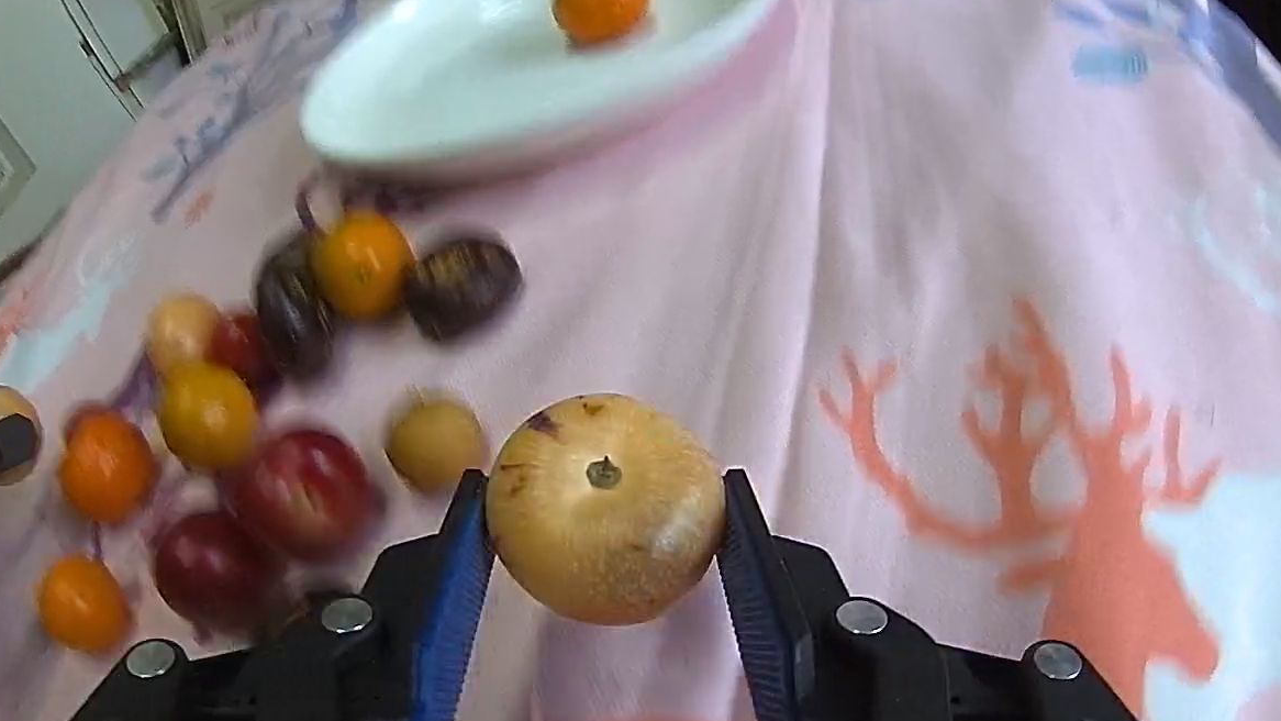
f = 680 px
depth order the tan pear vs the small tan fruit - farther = the small tan fruit
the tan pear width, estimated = 3.9 centimetres
